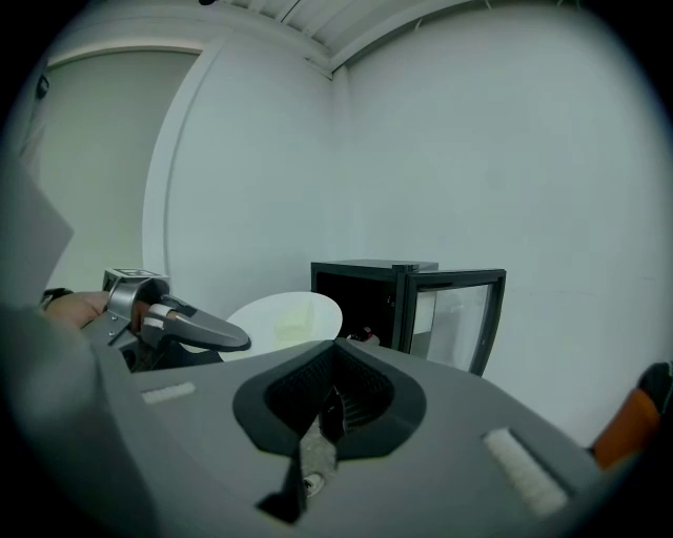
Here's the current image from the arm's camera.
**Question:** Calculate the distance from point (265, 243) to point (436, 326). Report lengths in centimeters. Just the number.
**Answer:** 75.4

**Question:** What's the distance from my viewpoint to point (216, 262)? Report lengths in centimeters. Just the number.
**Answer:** 57.6

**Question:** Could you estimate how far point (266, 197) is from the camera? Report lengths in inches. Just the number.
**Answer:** 27.8

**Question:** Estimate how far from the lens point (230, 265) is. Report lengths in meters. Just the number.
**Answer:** 0.619

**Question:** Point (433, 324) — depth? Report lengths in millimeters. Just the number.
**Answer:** 358

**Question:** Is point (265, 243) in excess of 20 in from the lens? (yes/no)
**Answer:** yes

